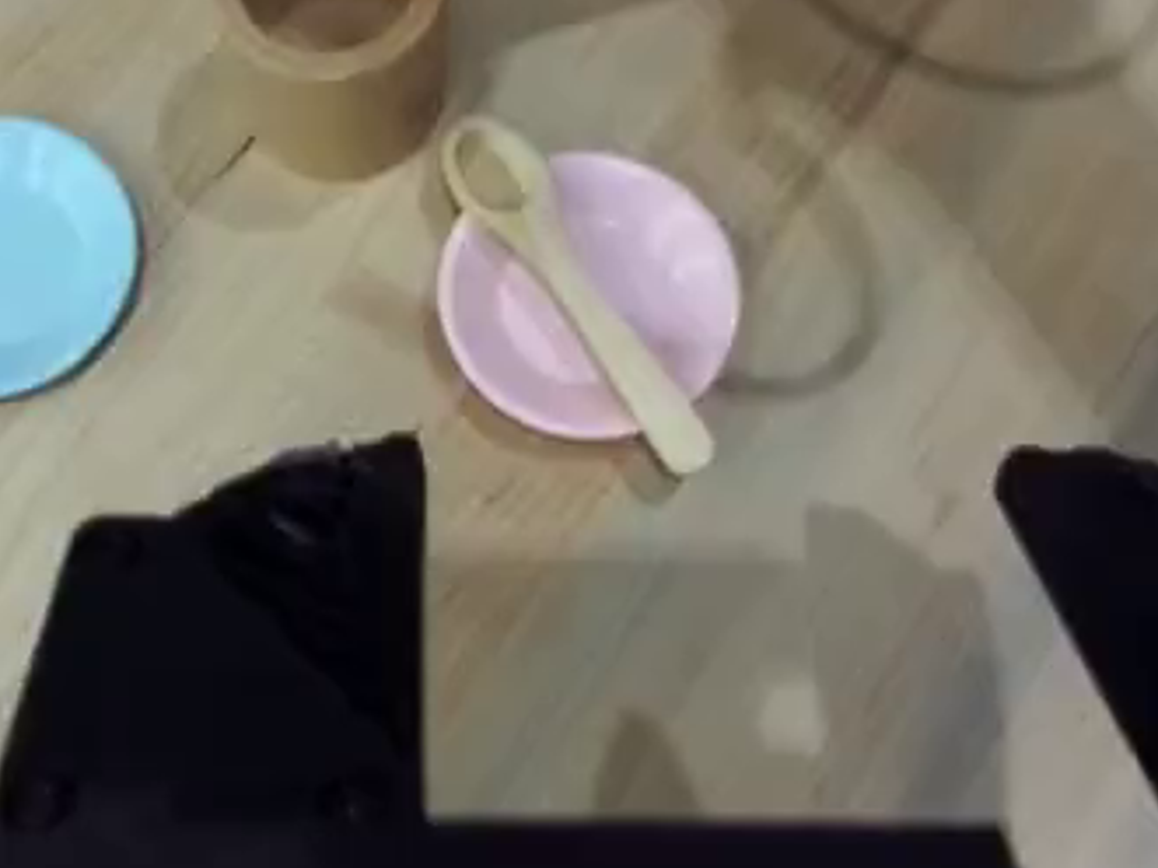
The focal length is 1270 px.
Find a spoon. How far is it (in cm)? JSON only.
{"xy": [495, 166], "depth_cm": 33.9}
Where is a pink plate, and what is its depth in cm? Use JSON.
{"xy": [652, 246], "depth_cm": 34.2}
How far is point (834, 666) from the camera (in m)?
0.32
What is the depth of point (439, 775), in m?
0.31
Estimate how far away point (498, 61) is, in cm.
36.4
